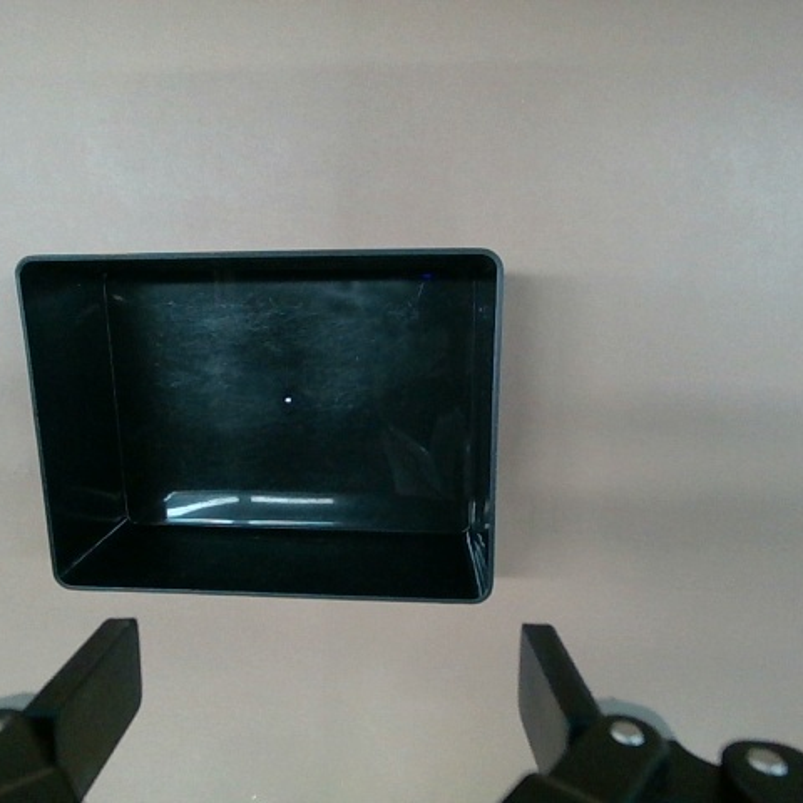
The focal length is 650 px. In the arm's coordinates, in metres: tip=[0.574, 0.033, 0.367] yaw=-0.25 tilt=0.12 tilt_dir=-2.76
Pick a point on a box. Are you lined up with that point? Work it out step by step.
Box: at (265, 422)
Going straight down, the gripper lands at: (404, 393)
Offset right in the picture ~ -0.117 m
Offset up in the picture ~ -0.025 m
Picture right, in the arm's axes = (cos(yaw), sin(yaw)) = (cos(-0.25), sin(-0.25)) = (0.969, -0.247)
Picture up, in the arm's axes = (-sin(yaw), cos(yaw)) = (0.247, 0.969)
Move = offset right * picture right + offset up * picture up = -0.117 * (0.969, -0.247) + (-0.025) * (0.247, 0.969) = (-0.120, 0.005) m
Target = tip + move = (0.574, 0.033) + (-0.120, 0.005) = (0.454, 0.038) m
Length of the move = sqrt((-0.120)**2 + 0.005**2) = 0.120 m
Lined up (within 0.02 m)? 0.120 >= 0.02, so no
